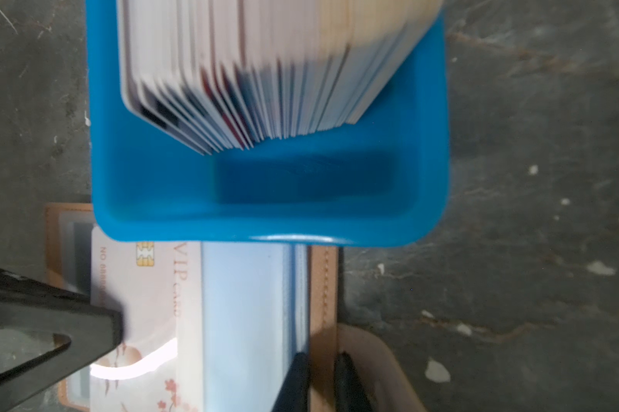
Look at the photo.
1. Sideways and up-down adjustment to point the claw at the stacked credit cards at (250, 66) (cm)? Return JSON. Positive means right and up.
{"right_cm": -1.5, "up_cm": 9.0}
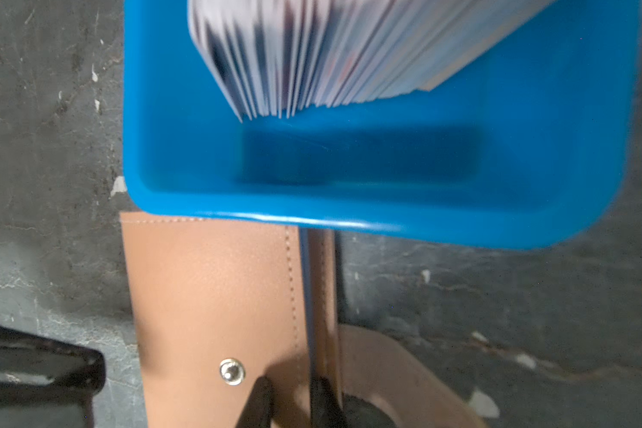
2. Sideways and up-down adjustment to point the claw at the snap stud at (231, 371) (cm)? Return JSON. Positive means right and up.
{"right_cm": -2.3, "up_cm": 0.2}
